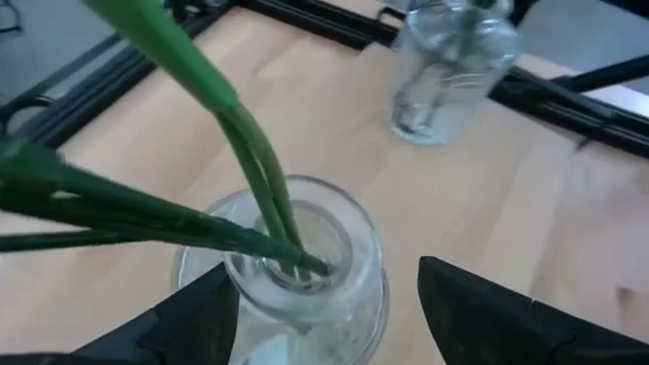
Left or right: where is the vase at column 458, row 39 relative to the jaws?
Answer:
Should be right.
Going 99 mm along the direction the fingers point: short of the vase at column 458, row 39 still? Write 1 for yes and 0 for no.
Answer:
1
